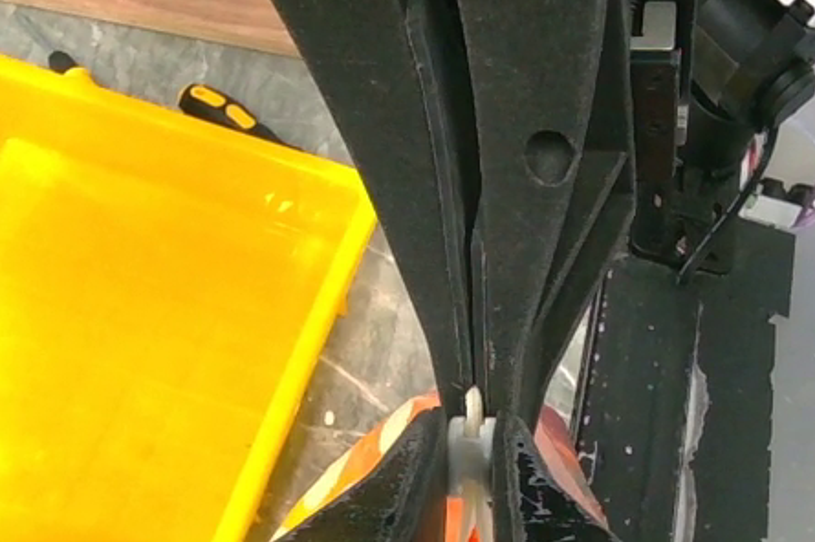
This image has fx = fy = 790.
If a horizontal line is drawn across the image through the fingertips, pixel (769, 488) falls below it.
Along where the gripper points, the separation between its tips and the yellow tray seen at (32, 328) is 19 cm.
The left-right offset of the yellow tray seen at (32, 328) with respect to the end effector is 26 cm left.
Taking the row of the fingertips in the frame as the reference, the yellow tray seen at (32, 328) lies above it.
